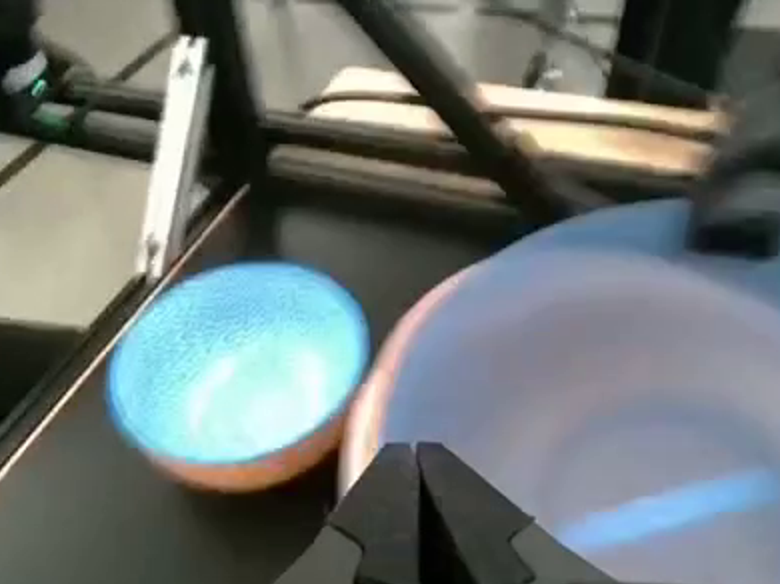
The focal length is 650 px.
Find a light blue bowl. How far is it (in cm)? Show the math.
Location: (241, 381)
Endpoints: (154, 465), (336, 283)
Size in pixels = sqrt((336 - 154)^2 + (465 - 283)^2) = 257 px
Actual size: about 12.4 cm
Distance = focal length * actual size / size in pixels = 650 * 12.4 / 257 = 31.4 cm
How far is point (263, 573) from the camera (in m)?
0.295
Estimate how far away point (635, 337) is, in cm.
21.1
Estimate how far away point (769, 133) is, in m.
0.167
